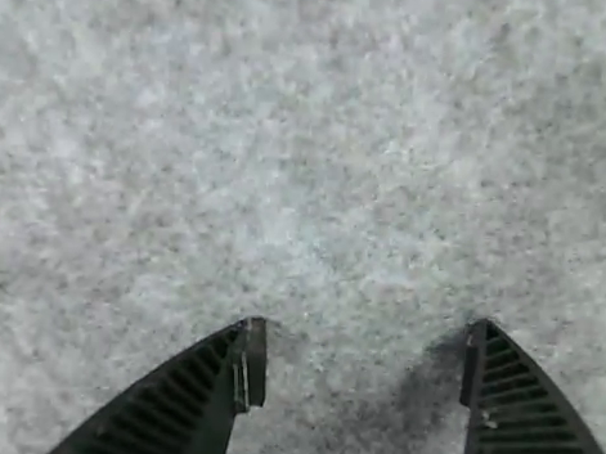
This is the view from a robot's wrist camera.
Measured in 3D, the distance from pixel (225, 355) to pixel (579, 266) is 2.8 inches.
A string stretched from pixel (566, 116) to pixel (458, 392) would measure 2.4 inches.
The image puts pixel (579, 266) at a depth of 4.7 inches.
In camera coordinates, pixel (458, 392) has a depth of 5.1 inches.
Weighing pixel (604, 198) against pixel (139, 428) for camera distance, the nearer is pixel (139, 428).
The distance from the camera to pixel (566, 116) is 4.2 inches.
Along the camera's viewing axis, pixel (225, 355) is 4.4 inches out.
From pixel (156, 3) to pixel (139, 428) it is 2.7 inches.
